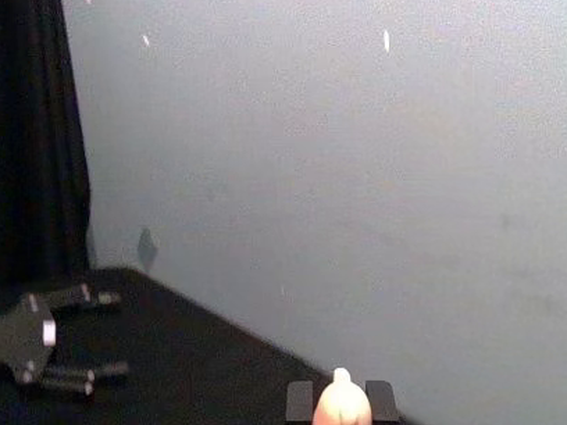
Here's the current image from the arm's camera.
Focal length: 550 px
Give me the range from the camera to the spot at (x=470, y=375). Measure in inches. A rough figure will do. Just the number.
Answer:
19
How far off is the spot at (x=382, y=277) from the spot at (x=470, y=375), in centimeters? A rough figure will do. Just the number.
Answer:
12
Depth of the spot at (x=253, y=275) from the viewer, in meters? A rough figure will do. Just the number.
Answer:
0.70
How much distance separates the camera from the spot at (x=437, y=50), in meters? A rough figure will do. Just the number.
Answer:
0.45
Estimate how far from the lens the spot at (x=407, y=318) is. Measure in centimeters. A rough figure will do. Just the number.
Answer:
52
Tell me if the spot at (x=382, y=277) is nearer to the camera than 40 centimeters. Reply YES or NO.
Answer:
NO
